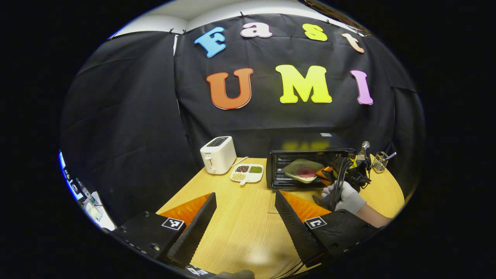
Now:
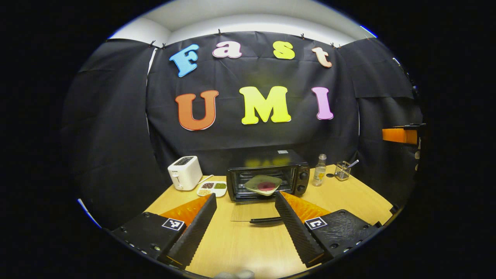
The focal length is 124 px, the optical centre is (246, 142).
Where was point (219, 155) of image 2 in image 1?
[255, 137]
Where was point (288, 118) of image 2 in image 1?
[329, 99]
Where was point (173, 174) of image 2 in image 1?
[205, 157]
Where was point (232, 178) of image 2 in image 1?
[272, 162]
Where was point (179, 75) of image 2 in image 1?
[208, 55]
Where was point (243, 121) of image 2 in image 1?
[281, 100]
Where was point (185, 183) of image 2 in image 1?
[218, 166]
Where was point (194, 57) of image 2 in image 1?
[221, 38]
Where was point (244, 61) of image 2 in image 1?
[276, 41]
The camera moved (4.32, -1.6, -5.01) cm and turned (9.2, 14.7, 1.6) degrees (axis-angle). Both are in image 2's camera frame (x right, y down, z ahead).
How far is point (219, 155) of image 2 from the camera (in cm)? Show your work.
Match in image 1: (255, 137)
Lens distortion: small
Without the rotation = (255, 137) rotated by (-9.2, -14.7, -1.6) degrees = (223, 157)
Parallax in x = 223 - 219 = 4 px, too small to triangulate
Depth by eye ~ 81.9 cm
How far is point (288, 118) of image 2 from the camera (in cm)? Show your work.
Match in image 1: (329, 99)
Lens distortion: too large to triangulate
Depth by eye ~ 81.2 cm
